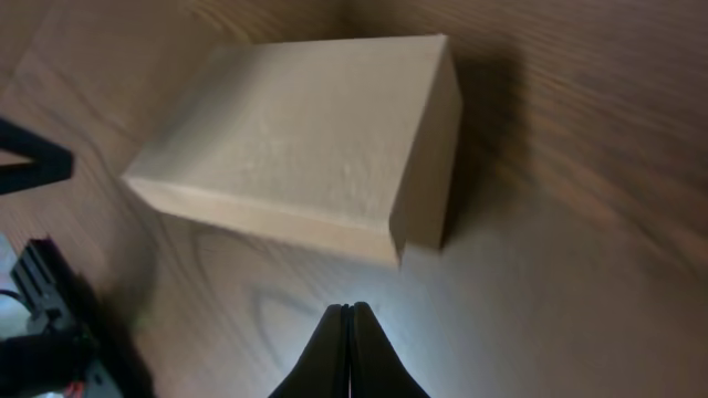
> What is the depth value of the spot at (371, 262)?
13 in
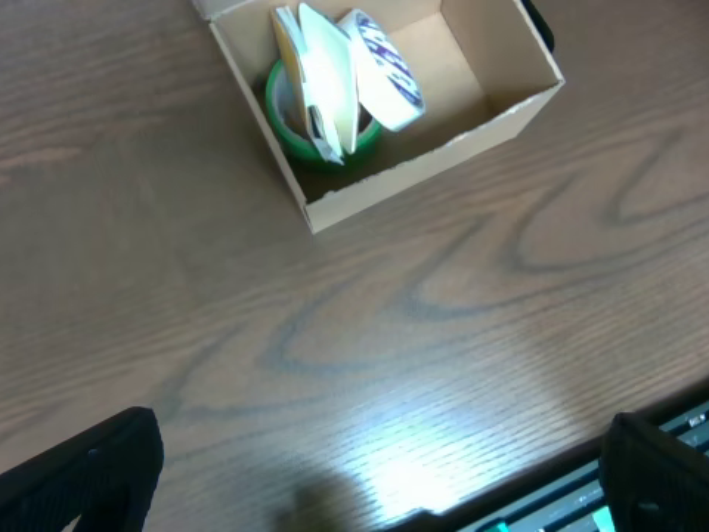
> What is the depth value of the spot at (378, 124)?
14 in
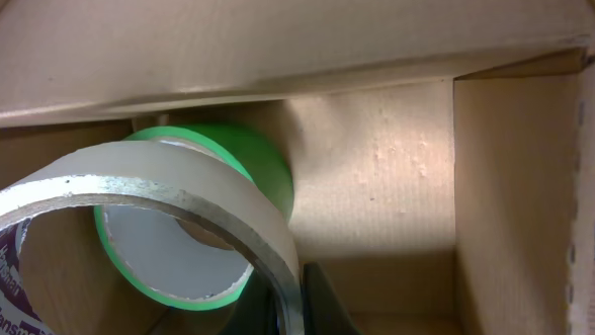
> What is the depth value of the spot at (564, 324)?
3 in
